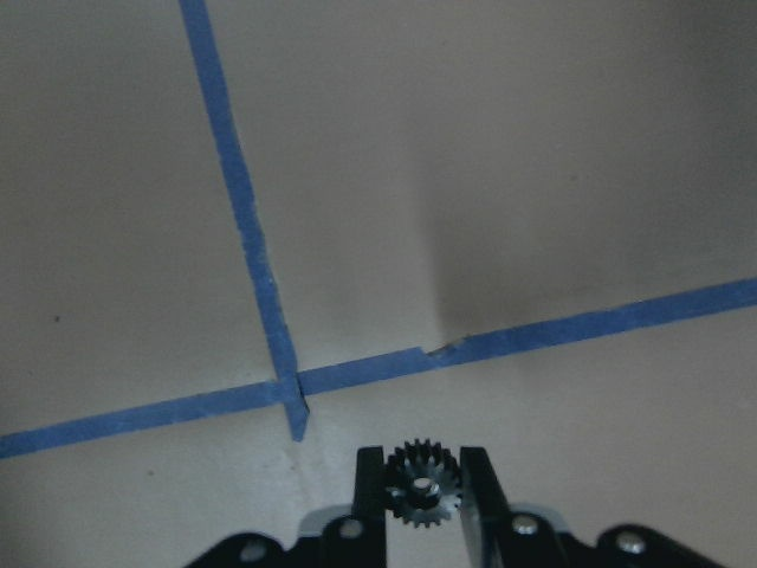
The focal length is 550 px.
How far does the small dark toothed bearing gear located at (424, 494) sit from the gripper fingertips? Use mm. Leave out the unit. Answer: 10
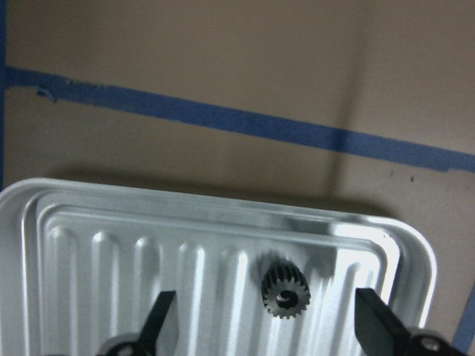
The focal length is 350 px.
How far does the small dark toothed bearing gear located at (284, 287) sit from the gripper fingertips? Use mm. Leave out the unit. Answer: 14
